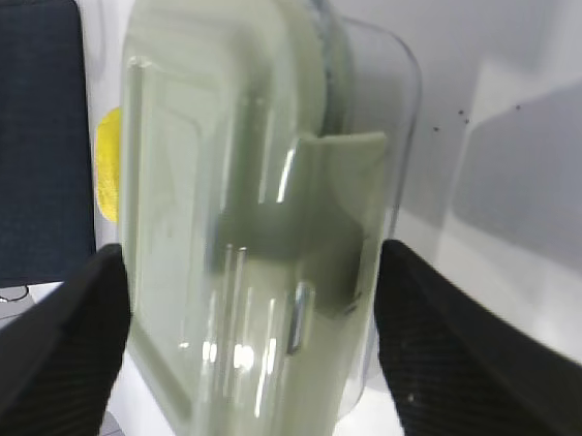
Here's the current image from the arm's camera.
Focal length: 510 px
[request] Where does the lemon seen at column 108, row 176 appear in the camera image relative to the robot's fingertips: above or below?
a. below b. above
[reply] b.
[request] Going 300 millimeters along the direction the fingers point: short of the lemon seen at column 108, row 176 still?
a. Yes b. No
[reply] b.
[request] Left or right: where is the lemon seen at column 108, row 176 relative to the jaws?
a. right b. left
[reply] b.
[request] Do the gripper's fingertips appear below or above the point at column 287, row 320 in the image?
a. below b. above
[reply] b.
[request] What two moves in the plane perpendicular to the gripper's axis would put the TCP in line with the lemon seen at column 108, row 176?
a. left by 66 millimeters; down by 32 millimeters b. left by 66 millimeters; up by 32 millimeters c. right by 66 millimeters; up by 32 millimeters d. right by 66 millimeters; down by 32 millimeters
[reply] a.
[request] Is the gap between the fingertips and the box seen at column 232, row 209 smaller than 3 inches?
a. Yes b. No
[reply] a.
